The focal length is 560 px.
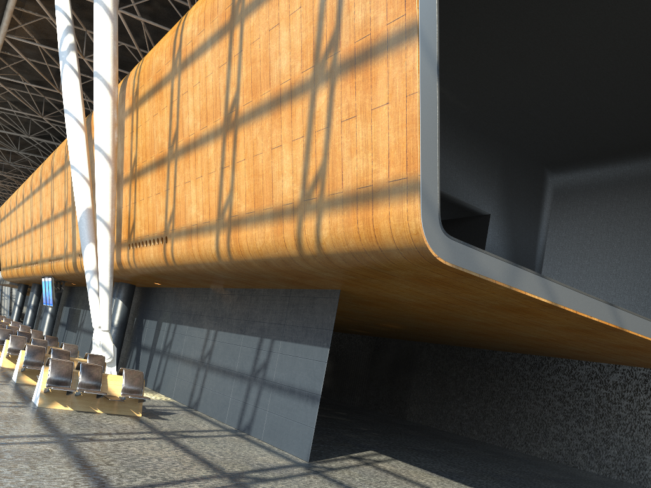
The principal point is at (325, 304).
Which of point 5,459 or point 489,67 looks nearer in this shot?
point 5,459

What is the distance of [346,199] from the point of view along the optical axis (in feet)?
22.6

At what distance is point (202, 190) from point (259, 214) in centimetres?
226

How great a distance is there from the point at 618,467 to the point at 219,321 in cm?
1170

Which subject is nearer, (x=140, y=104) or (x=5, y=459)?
(x=5, y=459)

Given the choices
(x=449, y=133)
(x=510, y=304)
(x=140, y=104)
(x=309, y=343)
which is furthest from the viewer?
(x=449, y=133)

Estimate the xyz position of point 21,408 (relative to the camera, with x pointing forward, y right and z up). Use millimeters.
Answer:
(9587, -5192, -1781)

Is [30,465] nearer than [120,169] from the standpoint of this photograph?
Yes

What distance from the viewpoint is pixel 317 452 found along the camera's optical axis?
10.8 metres

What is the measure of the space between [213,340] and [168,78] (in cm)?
591

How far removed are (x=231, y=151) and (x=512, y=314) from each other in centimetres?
532

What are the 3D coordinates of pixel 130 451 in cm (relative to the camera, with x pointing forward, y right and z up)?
(793, -276, -208)

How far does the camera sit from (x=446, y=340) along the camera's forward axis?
1741 centimetres

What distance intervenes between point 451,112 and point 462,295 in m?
7.95

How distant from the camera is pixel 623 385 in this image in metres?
16.0

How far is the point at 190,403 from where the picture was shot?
45.6 ft

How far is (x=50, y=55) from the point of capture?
111 feet

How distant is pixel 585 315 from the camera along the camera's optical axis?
7796 millimetres

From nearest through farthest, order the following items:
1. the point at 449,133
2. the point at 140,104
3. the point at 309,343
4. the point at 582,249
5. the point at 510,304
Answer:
the point at 510,304
the point at 309,343
the point at 140,104
the point at 449,133
the point at 582,249

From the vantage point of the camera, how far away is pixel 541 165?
17.0 meters

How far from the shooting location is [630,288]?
14.9 m

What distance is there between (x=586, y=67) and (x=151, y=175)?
9469 millimetres

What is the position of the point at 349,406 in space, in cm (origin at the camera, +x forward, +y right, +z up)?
(2380, 104, -434)
